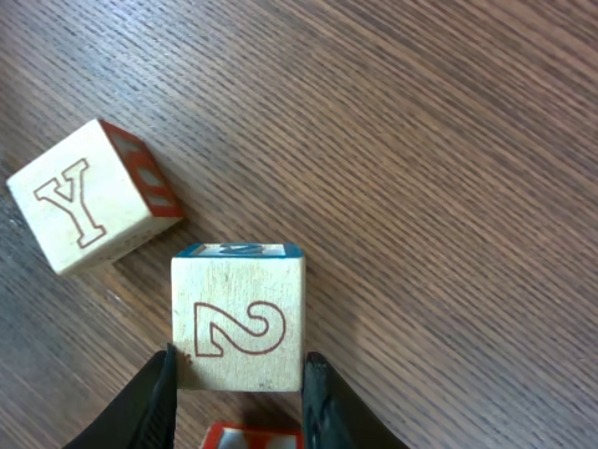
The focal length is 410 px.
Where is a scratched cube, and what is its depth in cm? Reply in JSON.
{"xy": [92, 195], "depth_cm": 10.0}
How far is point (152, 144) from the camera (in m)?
0.13
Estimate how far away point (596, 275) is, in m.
0.11
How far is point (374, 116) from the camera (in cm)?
11.9
